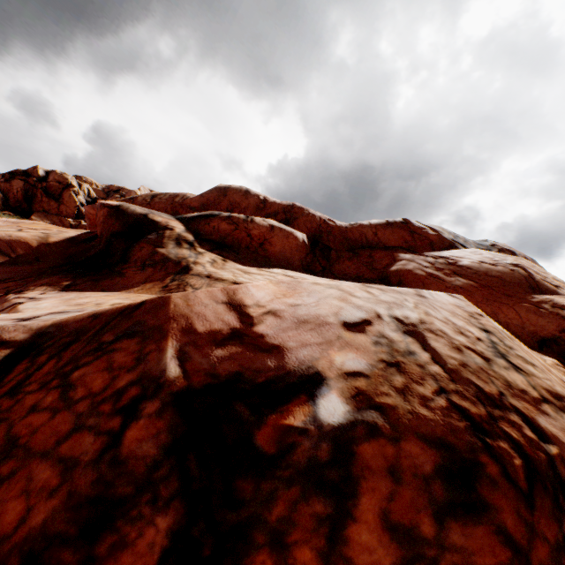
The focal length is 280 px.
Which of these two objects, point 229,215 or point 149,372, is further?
point 229,215

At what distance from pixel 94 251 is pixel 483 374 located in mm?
15674

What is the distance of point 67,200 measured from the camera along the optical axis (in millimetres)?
60281

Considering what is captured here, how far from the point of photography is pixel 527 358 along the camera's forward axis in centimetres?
496

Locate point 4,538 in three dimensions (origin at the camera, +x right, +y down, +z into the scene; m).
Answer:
(-2.32, 2.15, 2.36)

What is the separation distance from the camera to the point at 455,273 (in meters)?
14.2

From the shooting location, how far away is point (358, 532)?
2.59 meters

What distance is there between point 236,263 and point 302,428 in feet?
34.3

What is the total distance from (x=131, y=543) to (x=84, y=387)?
5.28 feet

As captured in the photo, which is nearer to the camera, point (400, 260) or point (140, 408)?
point (140, 408)

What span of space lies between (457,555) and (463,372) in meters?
1.98

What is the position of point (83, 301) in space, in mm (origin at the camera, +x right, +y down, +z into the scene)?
(-5649, 539, 8016)

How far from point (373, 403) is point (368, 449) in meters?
0.53

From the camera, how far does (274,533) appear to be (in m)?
2.65

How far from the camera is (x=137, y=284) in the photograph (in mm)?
9844

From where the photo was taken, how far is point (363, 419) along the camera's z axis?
9.45ft

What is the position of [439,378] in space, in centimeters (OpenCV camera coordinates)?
(199, 122, 358)

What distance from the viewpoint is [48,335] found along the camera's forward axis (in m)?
4.61

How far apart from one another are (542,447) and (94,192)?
89119mm

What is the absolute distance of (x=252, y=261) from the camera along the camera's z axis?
13797 mm

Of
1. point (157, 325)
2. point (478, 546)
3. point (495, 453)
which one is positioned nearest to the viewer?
point (478, 546)

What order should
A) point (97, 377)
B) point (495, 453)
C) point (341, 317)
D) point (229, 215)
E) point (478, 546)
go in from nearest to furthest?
point (478, 546) < point (495, 453) < point (97, 377) < point (341, 317) < point (229, 215)

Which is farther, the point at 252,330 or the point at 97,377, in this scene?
the point at 252,330
